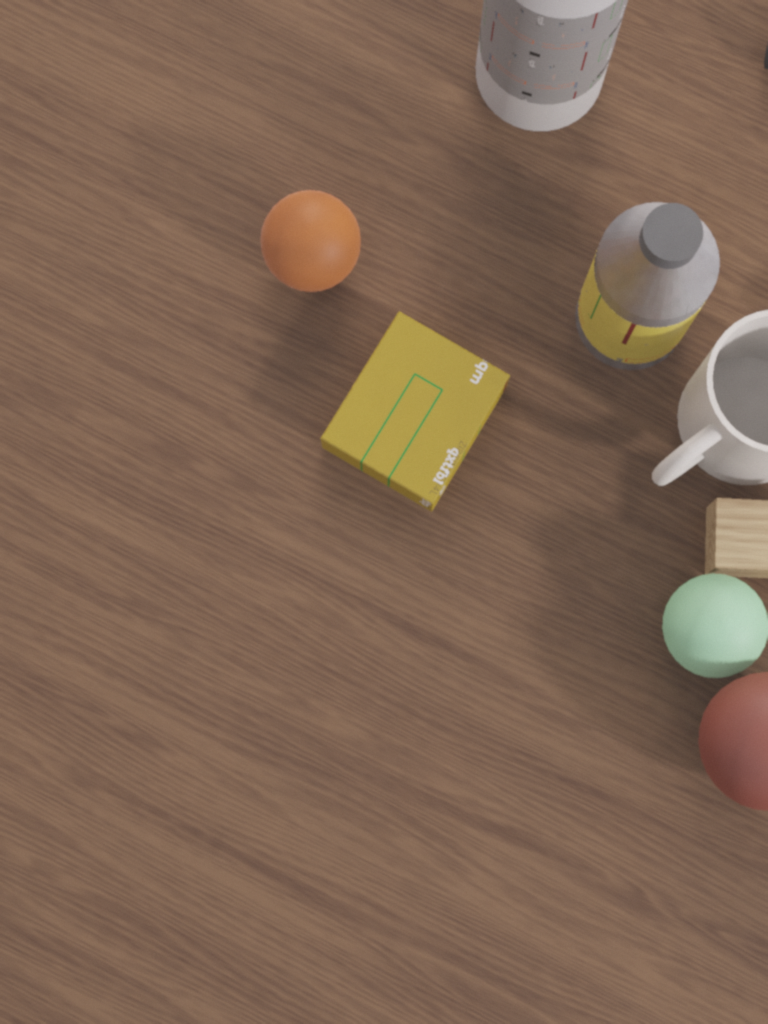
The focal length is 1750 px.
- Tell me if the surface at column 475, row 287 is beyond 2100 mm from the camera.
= no
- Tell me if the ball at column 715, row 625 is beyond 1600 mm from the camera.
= no
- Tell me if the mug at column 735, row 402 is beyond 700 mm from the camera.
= yes
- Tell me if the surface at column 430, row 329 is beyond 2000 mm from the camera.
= no
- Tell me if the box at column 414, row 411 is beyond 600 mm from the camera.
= yes
